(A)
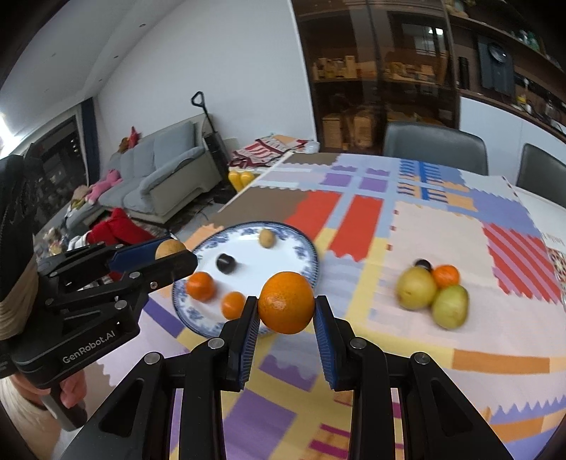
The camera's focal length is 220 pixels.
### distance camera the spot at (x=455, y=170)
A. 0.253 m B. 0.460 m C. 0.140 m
B.

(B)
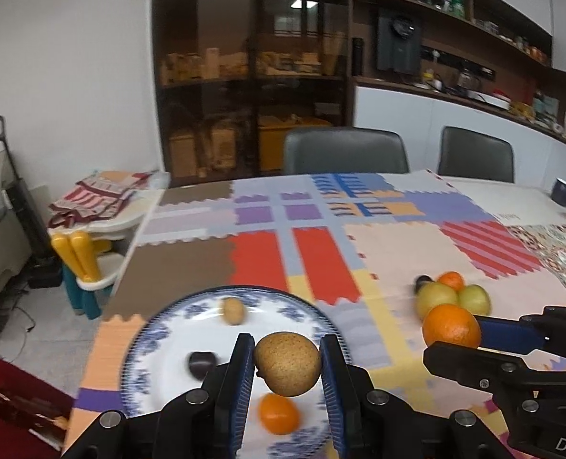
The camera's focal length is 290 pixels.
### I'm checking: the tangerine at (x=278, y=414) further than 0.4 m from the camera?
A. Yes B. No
B.

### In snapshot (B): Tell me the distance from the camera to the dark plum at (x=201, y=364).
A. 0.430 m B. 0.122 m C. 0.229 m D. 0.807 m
C.

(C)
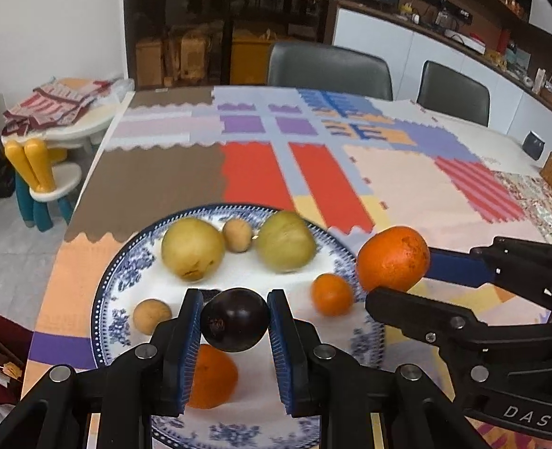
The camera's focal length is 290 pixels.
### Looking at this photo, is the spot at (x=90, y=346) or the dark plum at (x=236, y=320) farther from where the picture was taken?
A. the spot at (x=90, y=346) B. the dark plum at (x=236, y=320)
A.

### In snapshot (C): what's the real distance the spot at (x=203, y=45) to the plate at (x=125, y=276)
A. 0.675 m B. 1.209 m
B.

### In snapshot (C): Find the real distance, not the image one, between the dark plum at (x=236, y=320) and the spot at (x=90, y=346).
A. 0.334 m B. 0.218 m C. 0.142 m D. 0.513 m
C.

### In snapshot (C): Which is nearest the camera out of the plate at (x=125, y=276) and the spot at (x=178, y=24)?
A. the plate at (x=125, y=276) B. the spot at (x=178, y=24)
A.

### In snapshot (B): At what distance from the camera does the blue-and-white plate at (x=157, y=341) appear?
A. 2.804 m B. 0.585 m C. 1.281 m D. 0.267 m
D.

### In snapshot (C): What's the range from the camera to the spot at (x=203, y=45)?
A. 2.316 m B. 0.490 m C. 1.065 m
C.

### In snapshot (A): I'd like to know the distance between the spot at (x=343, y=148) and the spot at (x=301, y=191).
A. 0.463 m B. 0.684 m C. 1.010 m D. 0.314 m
C.

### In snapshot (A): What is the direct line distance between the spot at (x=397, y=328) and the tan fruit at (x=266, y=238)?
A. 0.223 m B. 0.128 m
A.

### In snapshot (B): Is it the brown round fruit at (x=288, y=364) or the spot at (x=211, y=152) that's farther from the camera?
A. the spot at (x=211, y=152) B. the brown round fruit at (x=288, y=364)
A.

